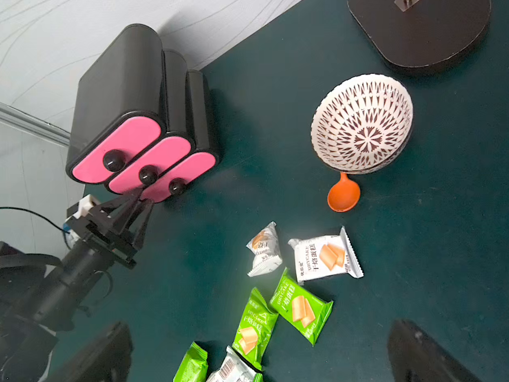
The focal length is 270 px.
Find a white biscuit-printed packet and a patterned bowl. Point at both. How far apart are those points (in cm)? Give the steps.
White biscuit-printed packet: pixel (325, 257), depth ≈ 33.3 cm
Patterned bowl: pixel (361, 126), depth ≈ 35.7 cm
Gap in the image plane ≈ 16.1 cm
Depth gap = 35.7 - 33.3 = 2.4 cm
Straight-line distance = sqrt(gap in the image plane^2 + depth gap^2) = sqrt(16.1^2 + 2.4^2) = 16.3 cm
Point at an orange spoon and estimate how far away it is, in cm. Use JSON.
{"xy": [344, 193], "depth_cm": 35.4}
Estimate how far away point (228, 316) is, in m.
0.39
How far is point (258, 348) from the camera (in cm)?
34.3
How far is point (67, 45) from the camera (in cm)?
56.3
